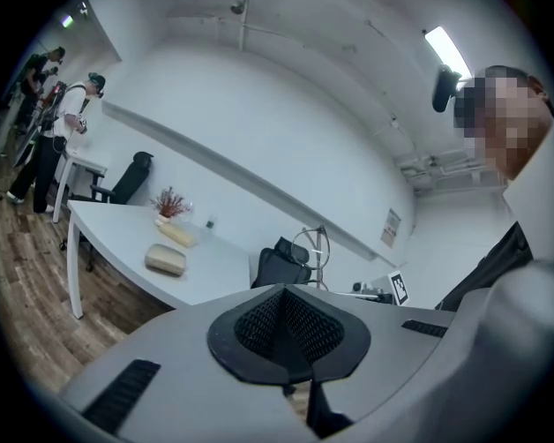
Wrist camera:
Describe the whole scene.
A wide fisheye view shows a bright room with white walls, a wood-look floor and exposed pipes on the ceiling. A white table holds a reddish plant and a beige rounded object, with black chairs nearby. People stand at the far left, a person with a pixelated face is close on the right, and a grey device with a black centre fills the bottom.
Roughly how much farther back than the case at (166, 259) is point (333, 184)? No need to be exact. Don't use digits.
ninety-nine centimetres
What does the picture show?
A fisheye view of a white-walled room with tables, black chairs and several people, seen past a grey device with a black mesh-like part.
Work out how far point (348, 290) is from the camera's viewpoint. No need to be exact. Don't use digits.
one hundred sixty-nine centimetres
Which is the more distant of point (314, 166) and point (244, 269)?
point (314, 166)
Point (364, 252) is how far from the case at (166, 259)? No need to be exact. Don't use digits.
two hundred eighteen centimetres
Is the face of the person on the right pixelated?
Yes, it's pixelated.
